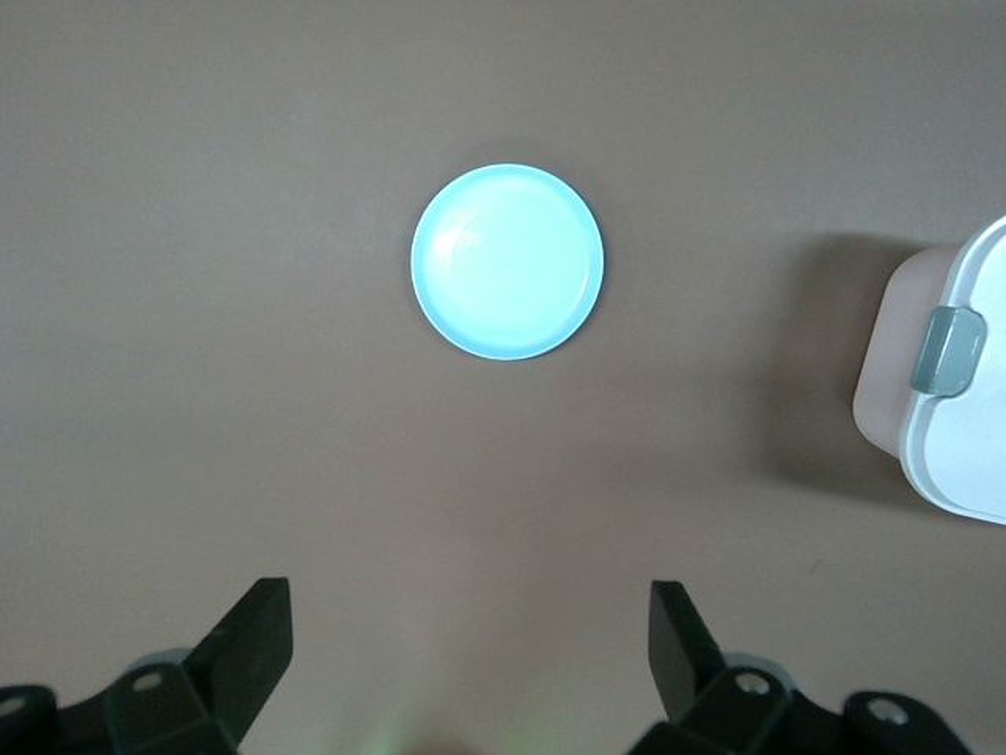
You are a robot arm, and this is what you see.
(1) Judging by the image, how wide do you think the light blue plate at (508,252) is? Measure in cm. Tell me briefly.
Solution: About 18.3cm, judging by the image.
(2) Distance of the light blue plate at (508,252) from the lens? Measure in cm. Tell me briefly.
Solution: Approximately 59.4cm.
